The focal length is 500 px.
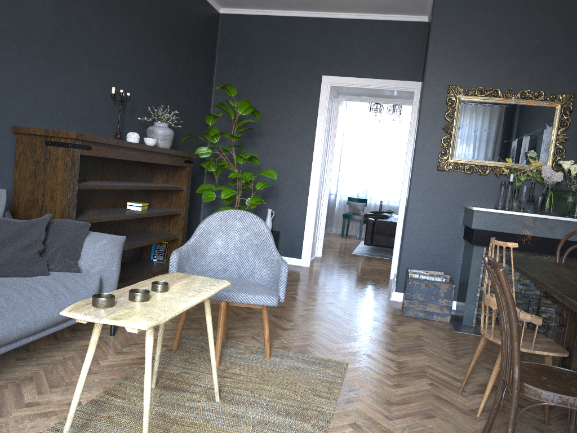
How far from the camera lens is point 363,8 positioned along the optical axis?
5.57m

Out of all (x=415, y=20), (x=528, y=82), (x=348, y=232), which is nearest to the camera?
(x=528, y=82)

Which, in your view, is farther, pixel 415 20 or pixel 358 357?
pixel 415 20

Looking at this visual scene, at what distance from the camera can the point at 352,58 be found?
5.81 meters

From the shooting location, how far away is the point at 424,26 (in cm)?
562

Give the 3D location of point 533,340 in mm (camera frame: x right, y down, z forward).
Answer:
(1127, 533, 2301)

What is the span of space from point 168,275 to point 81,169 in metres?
2.02

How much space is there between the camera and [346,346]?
3230 mm

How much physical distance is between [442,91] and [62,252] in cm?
349

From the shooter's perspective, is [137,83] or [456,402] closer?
[456,402]

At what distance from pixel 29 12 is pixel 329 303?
10.1 ft

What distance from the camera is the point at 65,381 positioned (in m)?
2.29

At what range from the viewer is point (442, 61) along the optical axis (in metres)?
4.53

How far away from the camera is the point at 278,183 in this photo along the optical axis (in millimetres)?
6103

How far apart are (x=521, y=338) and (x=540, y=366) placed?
33 cm

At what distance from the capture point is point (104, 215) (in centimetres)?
367

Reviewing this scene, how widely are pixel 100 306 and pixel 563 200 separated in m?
3.83

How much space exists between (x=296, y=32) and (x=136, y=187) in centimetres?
309

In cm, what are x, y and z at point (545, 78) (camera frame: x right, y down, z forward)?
(224, -127, 436)

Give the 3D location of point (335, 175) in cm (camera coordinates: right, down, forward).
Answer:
(99, -103, 1053)

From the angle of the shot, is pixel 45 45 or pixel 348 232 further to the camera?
pixel 348 232

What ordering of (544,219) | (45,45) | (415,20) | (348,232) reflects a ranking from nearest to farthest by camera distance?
(45,45)
(544,219)
(415,20)
(348,232)

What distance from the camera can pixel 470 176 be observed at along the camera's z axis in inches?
179
